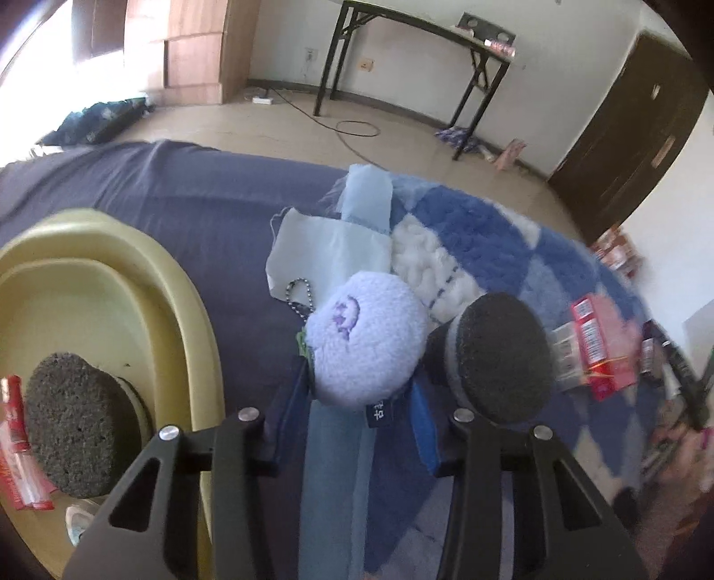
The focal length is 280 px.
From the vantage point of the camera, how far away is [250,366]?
12.3 centimetres

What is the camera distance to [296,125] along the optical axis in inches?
42.30

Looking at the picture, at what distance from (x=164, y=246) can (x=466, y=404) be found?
18.3 centimetres

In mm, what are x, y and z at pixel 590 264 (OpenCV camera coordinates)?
(296, -37, 249)

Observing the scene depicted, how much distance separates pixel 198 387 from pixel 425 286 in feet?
0.45

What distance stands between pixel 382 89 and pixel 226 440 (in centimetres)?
179.1

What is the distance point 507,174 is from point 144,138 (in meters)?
2.04

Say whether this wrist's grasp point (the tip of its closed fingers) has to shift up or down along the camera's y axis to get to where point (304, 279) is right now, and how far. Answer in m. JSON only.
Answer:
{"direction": "up", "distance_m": 0.042}

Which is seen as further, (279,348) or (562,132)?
(562,132)

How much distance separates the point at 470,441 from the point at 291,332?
10.0 cm

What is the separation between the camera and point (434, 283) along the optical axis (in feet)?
0.56

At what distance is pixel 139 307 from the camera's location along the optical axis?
0.10m

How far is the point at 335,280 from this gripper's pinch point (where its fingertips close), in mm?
49

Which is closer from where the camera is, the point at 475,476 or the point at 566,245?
the point at 475,476

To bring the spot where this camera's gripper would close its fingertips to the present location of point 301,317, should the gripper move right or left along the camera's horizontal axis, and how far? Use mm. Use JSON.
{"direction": "left", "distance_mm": 27}

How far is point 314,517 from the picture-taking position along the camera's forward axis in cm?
9.6

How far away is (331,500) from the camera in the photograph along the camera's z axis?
10.2 cm

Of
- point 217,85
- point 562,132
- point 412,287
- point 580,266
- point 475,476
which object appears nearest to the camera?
point 475,476

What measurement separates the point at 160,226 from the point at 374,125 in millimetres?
1401

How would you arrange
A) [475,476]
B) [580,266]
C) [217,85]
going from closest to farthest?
[475,476]
[580,266]
[217,85]

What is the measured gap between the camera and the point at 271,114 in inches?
42.91

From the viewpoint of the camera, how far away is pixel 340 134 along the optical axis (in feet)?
3.65

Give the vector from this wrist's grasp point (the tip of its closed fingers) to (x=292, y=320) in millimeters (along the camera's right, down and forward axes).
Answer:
(-32, -21, 10)

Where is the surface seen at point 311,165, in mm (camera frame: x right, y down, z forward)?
(-35, -104, 203)

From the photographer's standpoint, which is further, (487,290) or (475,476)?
(487,290)

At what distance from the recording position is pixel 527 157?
5.047ft

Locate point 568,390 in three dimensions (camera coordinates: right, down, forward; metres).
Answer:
(0.165, 0.074, 0.154)
